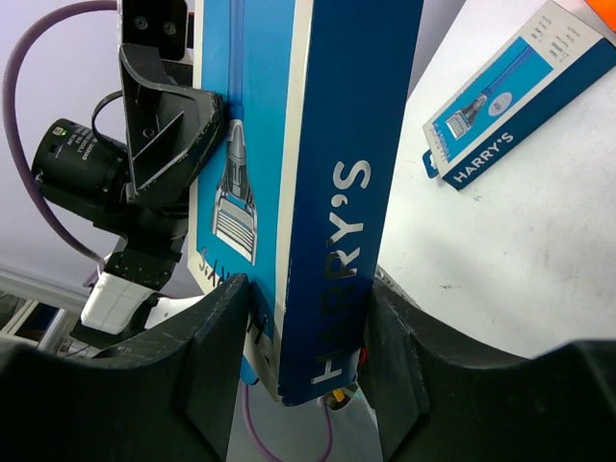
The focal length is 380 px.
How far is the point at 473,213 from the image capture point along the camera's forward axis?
0.418 meters

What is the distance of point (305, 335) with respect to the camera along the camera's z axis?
0.382 feet

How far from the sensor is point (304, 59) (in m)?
0.093

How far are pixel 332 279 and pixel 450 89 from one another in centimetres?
53.4

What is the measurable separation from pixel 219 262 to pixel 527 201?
1.058ft

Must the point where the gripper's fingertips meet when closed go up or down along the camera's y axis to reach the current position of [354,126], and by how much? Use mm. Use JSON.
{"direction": "up", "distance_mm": 46}

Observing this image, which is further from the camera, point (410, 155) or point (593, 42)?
point (410, 155)

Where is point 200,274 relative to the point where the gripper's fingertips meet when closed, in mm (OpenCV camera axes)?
(-49, 4, 39)

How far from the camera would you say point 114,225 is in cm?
32.1

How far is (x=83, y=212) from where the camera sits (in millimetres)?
306

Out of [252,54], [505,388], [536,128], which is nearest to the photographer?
[505,388]

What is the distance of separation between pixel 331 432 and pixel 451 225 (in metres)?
0.289

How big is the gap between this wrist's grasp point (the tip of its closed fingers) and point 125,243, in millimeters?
241

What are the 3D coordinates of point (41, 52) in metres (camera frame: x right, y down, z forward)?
(-0.423, -0.284, 0.600)

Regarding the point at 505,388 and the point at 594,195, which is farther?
the point at 594,195

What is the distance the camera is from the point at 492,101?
0.414 meters

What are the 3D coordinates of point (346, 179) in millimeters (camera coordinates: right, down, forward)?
(11, -14, 104)

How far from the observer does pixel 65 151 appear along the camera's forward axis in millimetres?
271

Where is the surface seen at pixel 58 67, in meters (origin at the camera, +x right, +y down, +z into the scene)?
(-0.405, -0.265, 0.613)

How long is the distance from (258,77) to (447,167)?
1.187ft

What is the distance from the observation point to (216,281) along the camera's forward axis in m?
0.168

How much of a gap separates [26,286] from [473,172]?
699 mm

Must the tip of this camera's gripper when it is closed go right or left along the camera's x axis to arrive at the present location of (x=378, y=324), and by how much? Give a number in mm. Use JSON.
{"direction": "right", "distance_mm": 20}

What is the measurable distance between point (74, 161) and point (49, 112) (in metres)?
0.494

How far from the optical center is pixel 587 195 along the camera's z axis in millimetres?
313

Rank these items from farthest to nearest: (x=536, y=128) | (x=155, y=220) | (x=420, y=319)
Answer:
(x=536, y=128) → (x=155, y=220) → (x=420, y=319)

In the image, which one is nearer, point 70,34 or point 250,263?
point 250,263
